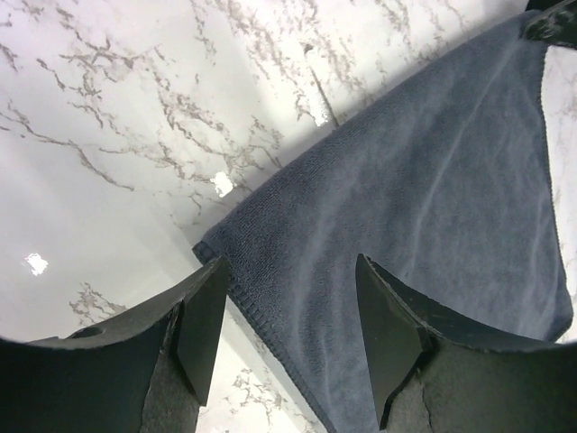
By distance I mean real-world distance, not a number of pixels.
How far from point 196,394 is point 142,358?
0.043 m

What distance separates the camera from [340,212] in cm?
20.0

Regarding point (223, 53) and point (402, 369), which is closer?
point (402, 369)

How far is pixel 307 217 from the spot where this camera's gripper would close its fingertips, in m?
0.042

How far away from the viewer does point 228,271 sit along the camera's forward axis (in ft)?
0.474

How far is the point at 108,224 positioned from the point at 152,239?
0.020 m

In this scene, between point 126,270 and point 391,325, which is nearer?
point 391,325

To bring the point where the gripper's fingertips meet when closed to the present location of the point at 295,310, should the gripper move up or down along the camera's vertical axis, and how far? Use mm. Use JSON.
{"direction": "down", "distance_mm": 32}

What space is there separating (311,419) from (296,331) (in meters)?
0.081

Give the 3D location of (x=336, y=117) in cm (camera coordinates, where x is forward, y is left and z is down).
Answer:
(20.1, -2.5, -5.7)

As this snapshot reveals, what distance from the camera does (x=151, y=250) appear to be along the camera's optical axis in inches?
6.42

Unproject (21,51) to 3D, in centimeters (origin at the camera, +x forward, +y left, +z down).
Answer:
(12.8, 10.0, -6.1)

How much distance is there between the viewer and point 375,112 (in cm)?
20.0

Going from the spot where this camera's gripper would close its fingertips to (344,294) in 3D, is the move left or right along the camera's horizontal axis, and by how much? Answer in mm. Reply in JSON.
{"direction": "right", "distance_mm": 32}

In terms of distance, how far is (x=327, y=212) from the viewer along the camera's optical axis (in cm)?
19.4

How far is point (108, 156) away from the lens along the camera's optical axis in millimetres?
148

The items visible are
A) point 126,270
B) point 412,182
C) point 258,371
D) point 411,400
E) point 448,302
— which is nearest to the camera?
point 411,400

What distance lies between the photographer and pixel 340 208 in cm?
19.9

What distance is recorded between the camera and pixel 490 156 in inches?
10.45

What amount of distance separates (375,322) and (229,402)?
13.0 cm

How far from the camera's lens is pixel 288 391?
0.716 ft

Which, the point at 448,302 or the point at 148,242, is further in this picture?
the point at 448,302

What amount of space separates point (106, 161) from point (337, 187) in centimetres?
11.3

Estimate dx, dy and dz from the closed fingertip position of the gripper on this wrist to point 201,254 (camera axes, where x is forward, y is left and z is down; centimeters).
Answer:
(1.4, 4.1, -0.2)

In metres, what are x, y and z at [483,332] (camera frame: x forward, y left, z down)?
(0.070, -0.038, 0.023)

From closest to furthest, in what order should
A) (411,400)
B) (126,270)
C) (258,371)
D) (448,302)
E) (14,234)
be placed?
(411,400) → (14,234) → (126,270) → (258,371) → (448,302)

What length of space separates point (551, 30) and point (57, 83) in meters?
0.293
